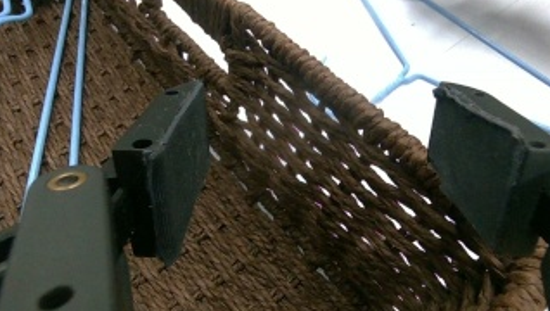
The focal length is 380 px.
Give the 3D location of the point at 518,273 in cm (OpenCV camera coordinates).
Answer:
(6.4, 3.1, 9.6)

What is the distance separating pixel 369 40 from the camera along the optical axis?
1.088ft

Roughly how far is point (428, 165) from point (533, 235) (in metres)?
0.038

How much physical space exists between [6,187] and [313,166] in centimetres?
18.3

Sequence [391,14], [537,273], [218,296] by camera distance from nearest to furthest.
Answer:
[537,273] → [218,296] → [391,14]

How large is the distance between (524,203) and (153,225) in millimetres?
78

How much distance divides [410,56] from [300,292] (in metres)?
0.229

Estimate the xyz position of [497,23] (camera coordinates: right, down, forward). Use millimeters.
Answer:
(226, -134, 362)

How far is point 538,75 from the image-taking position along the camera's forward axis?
323 mm

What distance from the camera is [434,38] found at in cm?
34.0

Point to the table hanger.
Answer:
[405,76]

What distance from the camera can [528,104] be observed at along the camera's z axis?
30.0 centimetres

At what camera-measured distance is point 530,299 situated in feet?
0.294

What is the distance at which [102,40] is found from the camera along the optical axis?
0.979ft

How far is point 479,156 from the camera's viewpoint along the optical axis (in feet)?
0.283

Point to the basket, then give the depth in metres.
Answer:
[319, 107], 0.148 metres

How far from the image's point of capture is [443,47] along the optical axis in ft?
1.098

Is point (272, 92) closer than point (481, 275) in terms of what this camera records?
No

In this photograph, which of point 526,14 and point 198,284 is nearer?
point 198,284
